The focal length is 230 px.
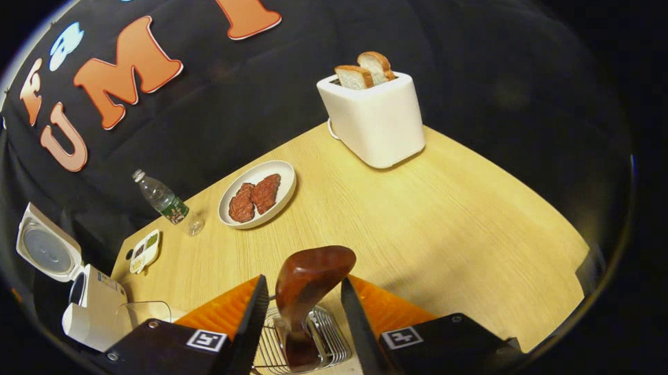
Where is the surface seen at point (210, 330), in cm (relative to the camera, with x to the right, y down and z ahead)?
(-5.2, 7.5, 6.8)

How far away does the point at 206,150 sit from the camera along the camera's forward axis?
62.1 centimetres

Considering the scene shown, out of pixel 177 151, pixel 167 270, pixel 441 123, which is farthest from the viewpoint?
pixel 441 123

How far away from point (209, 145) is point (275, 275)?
53.5 centimetres

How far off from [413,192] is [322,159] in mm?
243

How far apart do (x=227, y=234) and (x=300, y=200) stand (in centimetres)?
18.3

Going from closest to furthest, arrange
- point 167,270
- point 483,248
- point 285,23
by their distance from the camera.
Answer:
point 483,248
point 167,270
point 285,23

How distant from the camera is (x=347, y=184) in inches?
16.19

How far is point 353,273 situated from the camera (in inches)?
10.64

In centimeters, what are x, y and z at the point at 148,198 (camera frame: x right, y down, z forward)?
(-41.9, 3.4, 37.0)

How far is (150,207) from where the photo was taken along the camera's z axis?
0.664 metres

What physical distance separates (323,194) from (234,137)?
41.4cm

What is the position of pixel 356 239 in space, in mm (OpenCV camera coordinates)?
(34, 85, 311)

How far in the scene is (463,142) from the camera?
76.7 cm

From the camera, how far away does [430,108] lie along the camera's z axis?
2.545ft

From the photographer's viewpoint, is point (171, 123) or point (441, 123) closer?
point (171, 123)

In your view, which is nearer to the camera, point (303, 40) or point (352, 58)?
point (303, 40)

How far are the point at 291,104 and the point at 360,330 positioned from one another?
675mm

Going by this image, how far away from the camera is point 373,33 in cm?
54.3

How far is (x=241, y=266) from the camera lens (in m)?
0.340

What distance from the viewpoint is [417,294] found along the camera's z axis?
21.7 centimetres

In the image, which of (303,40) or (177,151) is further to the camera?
(177,151)

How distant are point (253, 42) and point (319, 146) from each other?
1.326 feet
